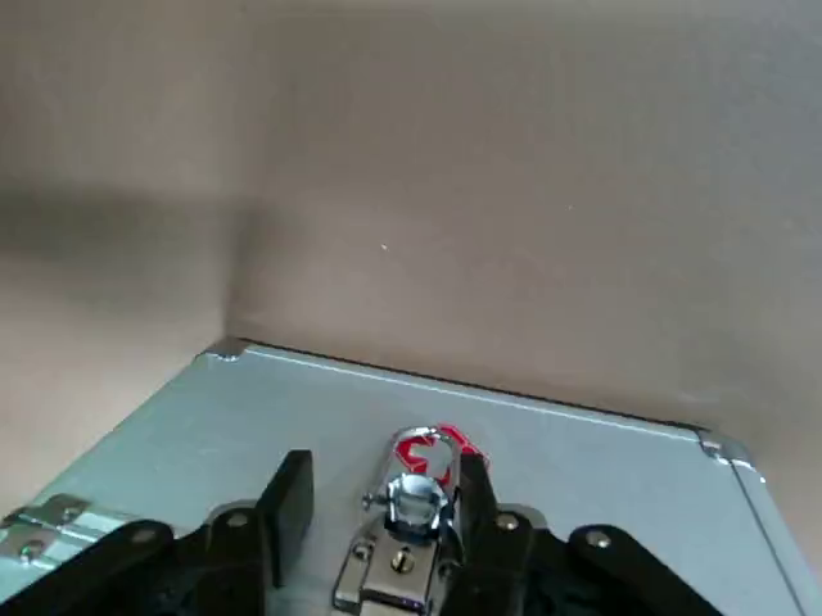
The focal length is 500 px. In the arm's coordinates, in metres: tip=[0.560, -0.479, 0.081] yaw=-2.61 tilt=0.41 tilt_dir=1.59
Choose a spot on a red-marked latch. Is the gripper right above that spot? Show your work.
Red-marked latch: pixel (414, 493)
Going straight down, the gripper lands at: (386, 476)
Gap right in the picture ≈ 0.008 m
Gap up in the picture ≈ -0.004 m
Picture right, in the arm's axes = (cos(yaw), sin(yaw)) = (cos(-2.61), sin(-2.61)) = (-0.862, -0.507)
Picture up, in the arm's axes = (-sin(yaw), cos(yaw)) = (0.507, -0.862)
Move = gap right * picture right + gap up * picture up = 0.008 * (-0.862, -0.507) + (-0.004) * (0.507, -0.862) = (-0.009, -0.001) m
Target = tip + move = (0.560, -0.479) + (-0.009, -0.001) = (0.551, -0.480) m
Length of the move = sqrt((-0.009)^2 + (-0.001)^2) = 0.009 m
Lined up (within 0.02 m)? 0.009 < 0.02, so yes
